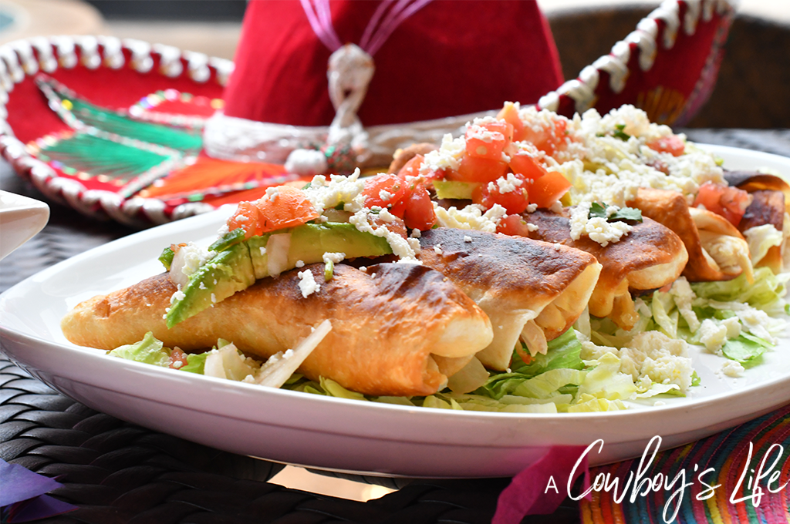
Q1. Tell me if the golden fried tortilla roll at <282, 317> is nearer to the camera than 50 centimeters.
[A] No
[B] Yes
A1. [B] Yes

